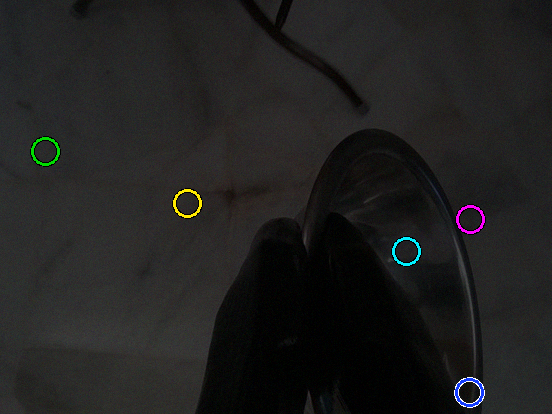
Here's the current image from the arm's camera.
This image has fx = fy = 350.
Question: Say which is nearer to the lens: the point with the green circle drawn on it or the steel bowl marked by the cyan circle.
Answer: The steel bowl marked by the cyan circle

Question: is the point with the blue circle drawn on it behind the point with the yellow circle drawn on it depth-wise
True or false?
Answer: False

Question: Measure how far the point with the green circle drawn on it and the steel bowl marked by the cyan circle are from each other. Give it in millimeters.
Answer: 785 millimetres

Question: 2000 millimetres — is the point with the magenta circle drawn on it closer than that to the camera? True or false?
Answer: True

